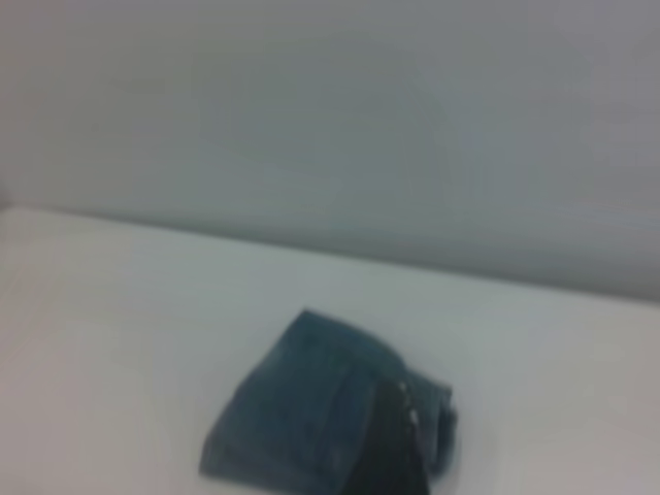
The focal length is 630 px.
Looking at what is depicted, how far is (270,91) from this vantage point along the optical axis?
84.9 centimetres

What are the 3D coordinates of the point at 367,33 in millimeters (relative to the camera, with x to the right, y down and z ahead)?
(52, -263, 754)

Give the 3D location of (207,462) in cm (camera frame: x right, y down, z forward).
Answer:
(-13.3, 23.9, 72.0)

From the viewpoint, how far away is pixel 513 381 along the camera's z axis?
0.764m

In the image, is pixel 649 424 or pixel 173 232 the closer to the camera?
pixel 649 424

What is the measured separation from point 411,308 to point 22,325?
566 millimetres

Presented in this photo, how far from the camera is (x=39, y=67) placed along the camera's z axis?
0.921 m

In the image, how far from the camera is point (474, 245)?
95.7cm

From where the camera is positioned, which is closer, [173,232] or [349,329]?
[349,329]

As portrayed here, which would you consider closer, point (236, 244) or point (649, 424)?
point (649, 424)

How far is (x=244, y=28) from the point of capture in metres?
0.792

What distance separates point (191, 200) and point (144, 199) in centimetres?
8.8

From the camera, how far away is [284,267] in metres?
0.960

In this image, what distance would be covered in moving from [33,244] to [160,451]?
0.503 m

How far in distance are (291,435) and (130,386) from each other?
236 mm

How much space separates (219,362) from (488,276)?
0.437 metres

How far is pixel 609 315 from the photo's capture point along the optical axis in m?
0.818

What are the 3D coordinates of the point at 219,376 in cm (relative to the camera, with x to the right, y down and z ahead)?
(-13.7, 16.1, 81.7)

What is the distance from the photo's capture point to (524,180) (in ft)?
2.791

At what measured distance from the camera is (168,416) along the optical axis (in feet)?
2.562

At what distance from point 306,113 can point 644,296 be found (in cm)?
56.4
